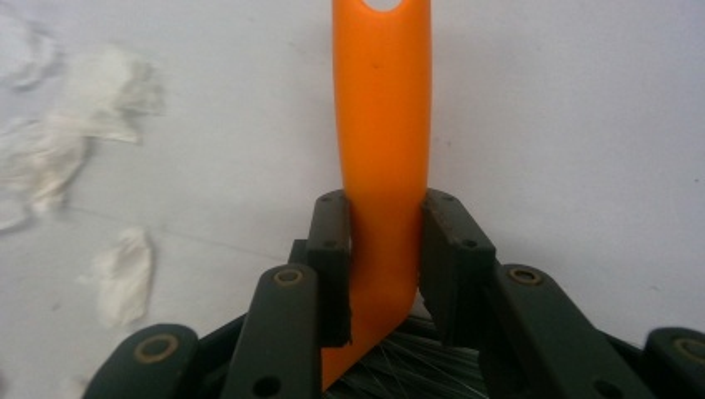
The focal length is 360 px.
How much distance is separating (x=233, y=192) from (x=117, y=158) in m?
0.061

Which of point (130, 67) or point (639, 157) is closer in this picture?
point (639, 157)

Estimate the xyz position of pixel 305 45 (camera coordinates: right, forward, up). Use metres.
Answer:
(-0.019, 0.145, 0.062)

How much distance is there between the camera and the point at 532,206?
0.409 ft

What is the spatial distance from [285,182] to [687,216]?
138 millimetres

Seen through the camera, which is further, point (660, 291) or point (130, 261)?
point (130, 261)

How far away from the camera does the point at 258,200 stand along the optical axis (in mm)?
147

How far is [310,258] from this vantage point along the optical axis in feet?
0.245

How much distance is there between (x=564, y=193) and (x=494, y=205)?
0.023m

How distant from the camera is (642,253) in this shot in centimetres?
11.7

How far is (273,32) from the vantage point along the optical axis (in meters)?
0.149

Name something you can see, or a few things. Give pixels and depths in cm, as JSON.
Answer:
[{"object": "brush", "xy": [383, 167], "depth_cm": 8.7}]

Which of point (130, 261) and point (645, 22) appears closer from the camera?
point (645, 22)

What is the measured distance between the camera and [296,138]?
145 mm

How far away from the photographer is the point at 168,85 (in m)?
0.159

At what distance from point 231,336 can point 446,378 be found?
79mm

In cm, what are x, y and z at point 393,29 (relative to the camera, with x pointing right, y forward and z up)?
(0.9, 7.8, 3.7)

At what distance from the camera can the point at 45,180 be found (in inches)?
6.34
